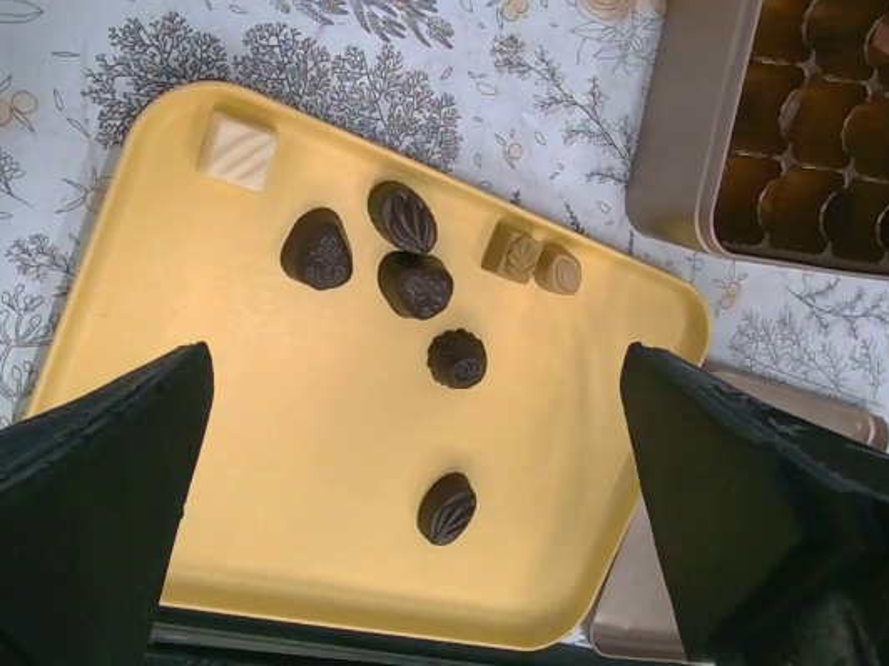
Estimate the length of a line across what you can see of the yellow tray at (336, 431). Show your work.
Real span ≈ 22.3 cm
Opposite edges: (256, 615), (446, 177)
Span in pixels = sqrt((446 - 256)^2 + (615 - 177)^2) = 477 px
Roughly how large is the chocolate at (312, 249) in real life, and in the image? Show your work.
Real span ≈ 3.2 cm
Opposite edges: (302, 217), (326, 289)
Span in pixels = sqrt((326 - 302)^2 + (289 - 217)^2) = 76 px
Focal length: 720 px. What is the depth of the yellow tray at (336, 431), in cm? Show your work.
Depth = focal length * real span / span in pixels = 720 * 22.3 / 477 = 33.7 cm
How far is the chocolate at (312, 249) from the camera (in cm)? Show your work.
Depth = focal length * real span / span in pixels = 720 * 3.2 / 76 = 30.3 cm
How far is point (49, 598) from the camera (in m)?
0.08
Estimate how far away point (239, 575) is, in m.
0.34
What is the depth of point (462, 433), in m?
0.36
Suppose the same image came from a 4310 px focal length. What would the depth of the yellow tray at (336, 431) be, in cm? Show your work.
Depth = focal length * real span / span in pixels = 4310 * 22.3 / 477 = 201.5 cm
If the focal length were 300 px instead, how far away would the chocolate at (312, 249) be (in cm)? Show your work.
Depth = focal length * real span / span in pixels = 300 * 3.2 / 76 = 12.6 cm
